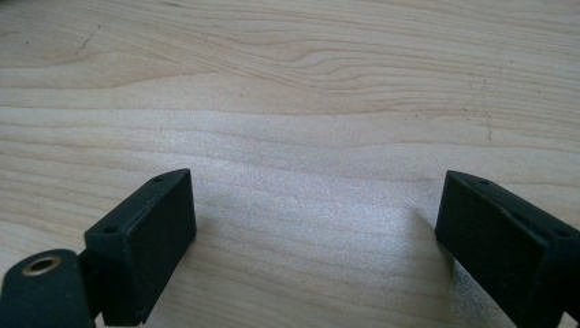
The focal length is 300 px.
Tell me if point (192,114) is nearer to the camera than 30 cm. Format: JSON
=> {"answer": true}
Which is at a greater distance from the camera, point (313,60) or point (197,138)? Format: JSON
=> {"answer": "point (313,60)"}
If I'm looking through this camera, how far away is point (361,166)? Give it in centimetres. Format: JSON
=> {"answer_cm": 15.0}
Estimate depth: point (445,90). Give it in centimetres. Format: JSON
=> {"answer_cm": 17.3}
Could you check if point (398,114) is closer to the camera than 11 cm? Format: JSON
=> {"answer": false}
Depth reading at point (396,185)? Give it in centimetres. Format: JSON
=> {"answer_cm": 14.5}
